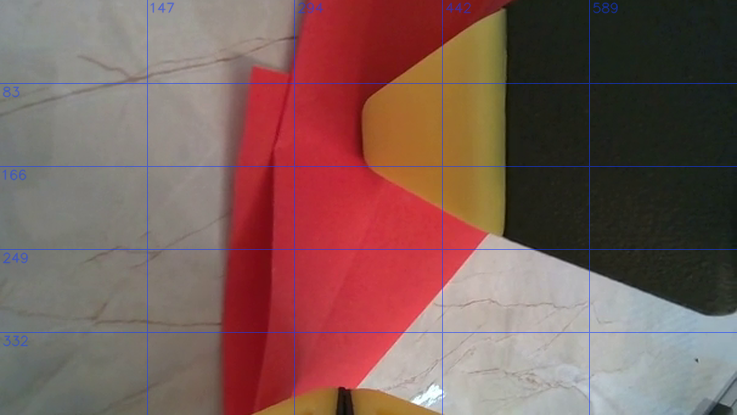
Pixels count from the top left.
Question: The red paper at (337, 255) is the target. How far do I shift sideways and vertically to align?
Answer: You'd go 0.1 inches to the left and 0.8 inches up.

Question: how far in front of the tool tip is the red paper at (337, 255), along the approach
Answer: Estimated 1.1 inches.

